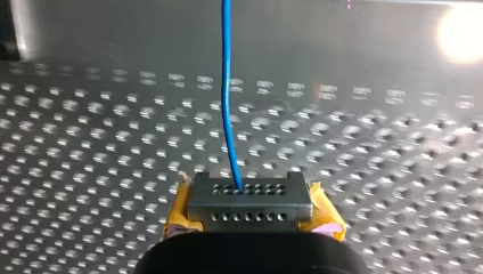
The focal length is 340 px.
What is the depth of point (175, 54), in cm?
22.3
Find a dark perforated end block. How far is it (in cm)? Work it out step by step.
Location: (265, 207)
Endpoints: (189, 202), (310, 202)
Apparent size = 310 − 189 = 121 px
Real size ≈ 4.0 cm
Depth = focal length × real size / apparent size = 340 × 4.0 / 121 = 11.2 cm
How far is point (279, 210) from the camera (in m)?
0.114
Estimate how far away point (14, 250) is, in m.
0.319
